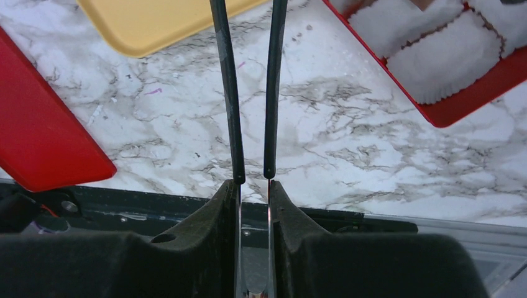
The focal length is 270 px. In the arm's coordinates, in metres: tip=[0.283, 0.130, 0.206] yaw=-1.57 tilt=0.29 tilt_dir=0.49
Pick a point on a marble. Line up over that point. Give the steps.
Marble: pixel (368, 161)
Where the gripper would land: (283, 69)
Error right in the image ≈ 0.120 m
Error up in the image ≈ -0.125 m
Image right, in the arm's axes = (cos(yaw), sin(yaw)) = (cos(-1.57), sin(-1.57)) = (0.001, -1.000)
Image up, in the arm's axes = (-sin(yaw), cos(yaw)) = (1.000, 0.001)
Move = error right × image right + error up × image up = 0.120 × (0.001, -1.000) + (-0.125) × (1.000, 0.001) = (-0.125, -0.120) m
Target = tip + move = (0.283, 0.130) + (-0.125, -0.120) = (0.158, 0.010) m
Distance to move = √((-0.125)² + (-0.120)²) = 0.173 m
Lined up already (within 0.02 m)? 0.173 ≥ 0.02, so no
